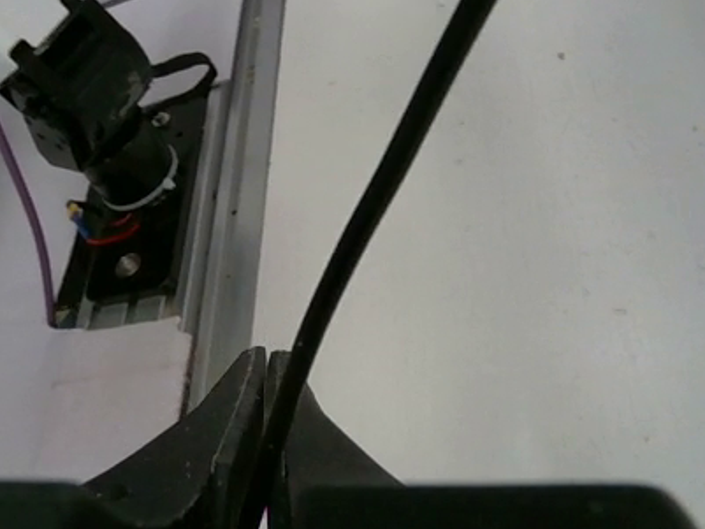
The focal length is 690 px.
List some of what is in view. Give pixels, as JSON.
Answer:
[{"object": "thin black cable", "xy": [403, 141]}]

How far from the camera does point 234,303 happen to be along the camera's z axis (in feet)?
1.448

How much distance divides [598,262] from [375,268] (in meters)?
0.123

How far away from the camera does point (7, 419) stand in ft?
1.424

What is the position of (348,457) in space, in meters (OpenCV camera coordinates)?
(-0.001, 0.025, 0.088)

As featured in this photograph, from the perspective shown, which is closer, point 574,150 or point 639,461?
point 639,461

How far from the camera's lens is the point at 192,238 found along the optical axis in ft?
1.572

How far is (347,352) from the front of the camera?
38.6 cm

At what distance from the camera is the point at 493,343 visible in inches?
14.23

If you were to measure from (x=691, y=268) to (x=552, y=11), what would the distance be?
0.233 meters

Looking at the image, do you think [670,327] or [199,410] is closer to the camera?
[199,410]

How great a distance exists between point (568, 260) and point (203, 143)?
29.4 centimetres

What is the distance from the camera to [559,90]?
453mm

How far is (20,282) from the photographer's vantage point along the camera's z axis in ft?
1.689

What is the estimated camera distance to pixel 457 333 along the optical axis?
372mm

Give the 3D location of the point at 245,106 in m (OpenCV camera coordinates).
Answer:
(-0.089, -0.130, 0.567)

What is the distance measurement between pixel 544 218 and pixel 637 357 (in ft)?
0.321

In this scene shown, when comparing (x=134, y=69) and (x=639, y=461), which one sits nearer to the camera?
(x=639, y=461)
